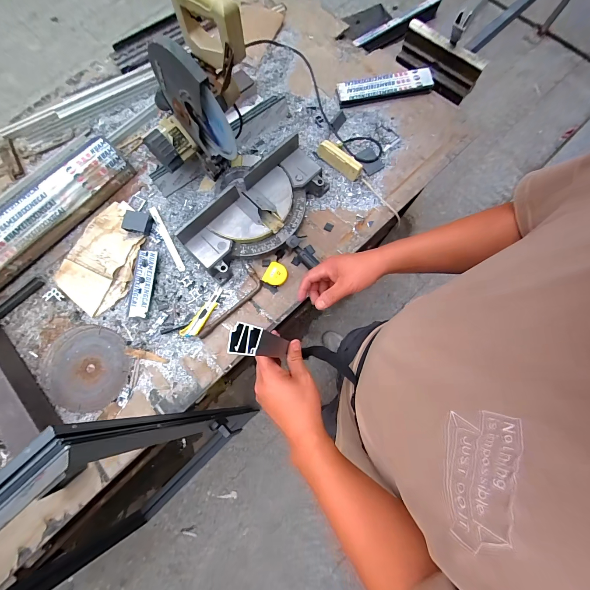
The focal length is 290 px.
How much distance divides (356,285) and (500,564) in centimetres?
38.1

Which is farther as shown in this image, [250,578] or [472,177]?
[472,177]

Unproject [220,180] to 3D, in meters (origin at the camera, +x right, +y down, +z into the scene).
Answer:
(-0.225, -0.347, 0.873)

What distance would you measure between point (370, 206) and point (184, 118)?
59.9 cm

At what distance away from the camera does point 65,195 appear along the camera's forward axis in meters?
0.861

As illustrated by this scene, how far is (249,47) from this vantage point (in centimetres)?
108.5

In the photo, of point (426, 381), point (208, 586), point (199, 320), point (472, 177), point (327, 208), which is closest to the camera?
point (426, 381)

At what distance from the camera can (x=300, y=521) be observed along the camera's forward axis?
1.323 m

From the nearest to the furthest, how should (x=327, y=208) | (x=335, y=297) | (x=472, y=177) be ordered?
(x=335, y=297) → (x=327, y=208) → (x=472, y=177)

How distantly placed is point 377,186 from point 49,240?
3.510 ft

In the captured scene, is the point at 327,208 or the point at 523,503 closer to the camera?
the point at 523,503

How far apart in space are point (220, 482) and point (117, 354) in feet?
2.903

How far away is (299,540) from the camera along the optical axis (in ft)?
4.315

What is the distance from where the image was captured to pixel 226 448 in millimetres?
1388

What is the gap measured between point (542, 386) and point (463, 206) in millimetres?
1967

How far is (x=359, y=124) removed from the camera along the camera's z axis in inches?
40.96

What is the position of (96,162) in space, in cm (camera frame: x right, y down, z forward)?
(-60.7, -40.7, 87.8)

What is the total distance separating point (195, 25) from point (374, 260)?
0.585m

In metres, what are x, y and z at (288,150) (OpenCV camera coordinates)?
(-0.022, -0.451, 0.902)

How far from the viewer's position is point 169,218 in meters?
0.931

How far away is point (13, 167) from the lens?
953 mm

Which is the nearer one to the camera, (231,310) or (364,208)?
(231,310)

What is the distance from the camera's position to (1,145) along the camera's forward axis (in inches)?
38.09
